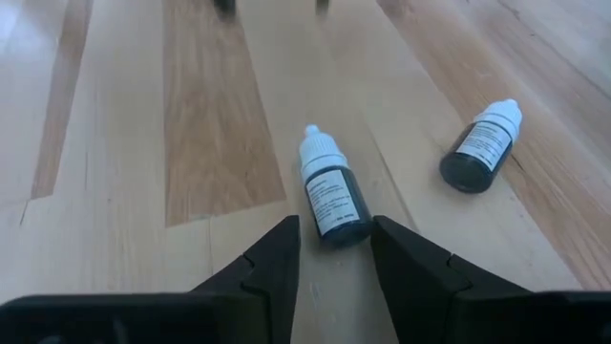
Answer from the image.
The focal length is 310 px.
> Shove the white cap at 321,154 away from the small dark food coloring bottle at 470,166: does it go left or right in this picture?
left
> If a divider were set up midway between the small dark food coloring bottle at 470,166 and the white cap at 321,154, which compartment would the white cap at 321,154 end up in, from the camera's view: right or left?
left
